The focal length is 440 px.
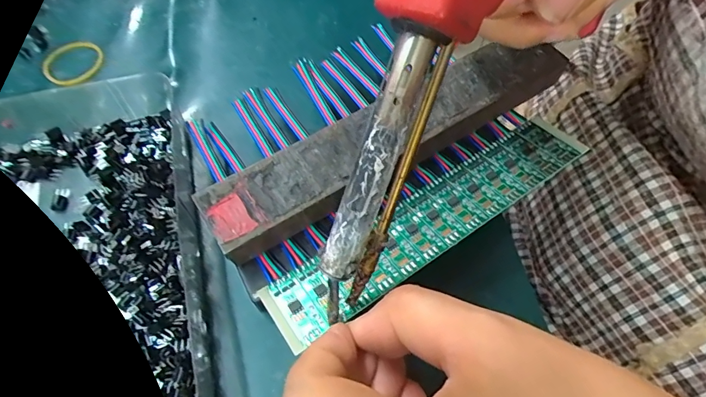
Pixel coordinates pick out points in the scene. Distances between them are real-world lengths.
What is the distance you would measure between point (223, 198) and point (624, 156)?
0.667 feet

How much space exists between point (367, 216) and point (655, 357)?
0.168 meters

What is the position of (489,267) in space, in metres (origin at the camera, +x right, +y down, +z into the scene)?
(0.065, 0.032, 0.206)

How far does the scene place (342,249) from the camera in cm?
14.8

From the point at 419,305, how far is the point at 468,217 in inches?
2.62

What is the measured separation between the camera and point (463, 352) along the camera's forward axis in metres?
0.122

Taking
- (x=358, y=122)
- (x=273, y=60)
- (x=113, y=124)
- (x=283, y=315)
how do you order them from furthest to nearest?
1. (x=273, y=60)
2. (x=113, y=124)
3. (x=358, y=122)
4. (x=283, y=315)

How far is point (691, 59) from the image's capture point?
0.543ft

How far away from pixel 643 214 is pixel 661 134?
4.5cm

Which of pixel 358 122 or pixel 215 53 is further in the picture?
pixel 215 53

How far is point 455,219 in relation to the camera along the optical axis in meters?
0.194

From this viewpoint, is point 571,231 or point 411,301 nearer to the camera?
point 411,301

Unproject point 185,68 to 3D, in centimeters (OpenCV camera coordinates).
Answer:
(-10.0, -7.7, 25.9)

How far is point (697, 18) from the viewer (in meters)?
0.162

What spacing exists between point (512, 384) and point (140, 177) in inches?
7.49

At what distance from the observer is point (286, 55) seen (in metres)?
0.269

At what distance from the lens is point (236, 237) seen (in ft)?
0.566

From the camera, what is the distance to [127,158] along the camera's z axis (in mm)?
224

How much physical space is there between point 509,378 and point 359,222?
6.4 centimetres

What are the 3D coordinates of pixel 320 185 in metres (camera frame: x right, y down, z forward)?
(-0.014, -0.006, 0.185)

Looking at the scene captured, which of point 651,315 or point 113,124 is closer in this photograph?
point 651,315

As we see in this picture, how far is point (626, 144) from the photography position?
0.230 m

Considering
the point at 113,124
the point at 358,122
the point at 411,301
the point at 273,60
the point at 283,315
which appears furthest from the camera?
the point at 273,60
